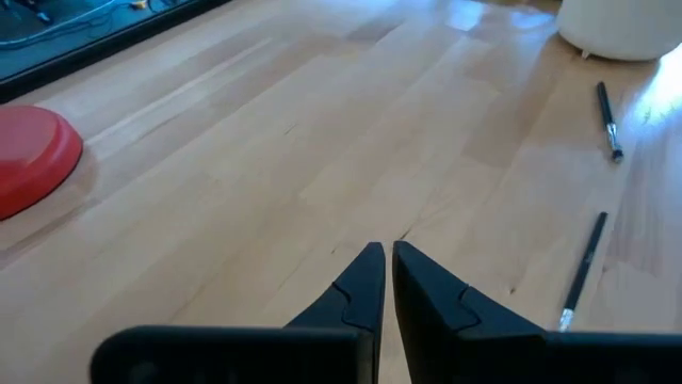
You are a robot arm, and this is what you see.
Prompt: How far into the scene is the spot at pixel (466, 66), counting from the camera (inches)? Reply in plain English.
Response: The spot at pixel (466, 66) lies at roughly 17.6 inches from the camera.

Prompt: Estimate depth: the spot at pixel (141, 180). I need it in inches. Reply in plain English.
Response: In camera coordinates, the spot at pixel (141, 180) has a depth of 12.9 inches.

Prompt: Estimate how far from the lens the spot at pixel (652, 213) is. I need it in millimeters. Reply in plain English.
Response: The spot at pixel (652, 213) appears at a camera distance of 293 millimeters.

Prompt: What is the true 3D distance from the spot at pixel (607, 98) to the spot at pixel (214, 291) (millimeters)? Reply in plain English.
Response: In the real scene, the spot at pixel (607, 98) and the spot at pixel (214, 291) are separated by 463 millimeters, point to point.

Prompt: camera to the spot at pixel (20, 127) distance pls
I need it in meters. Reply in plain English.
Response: From the lens, the spot at pixel (20, 127) is about 0.342 meters away.

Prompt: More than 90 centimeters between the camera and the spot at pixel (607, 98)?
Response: No.

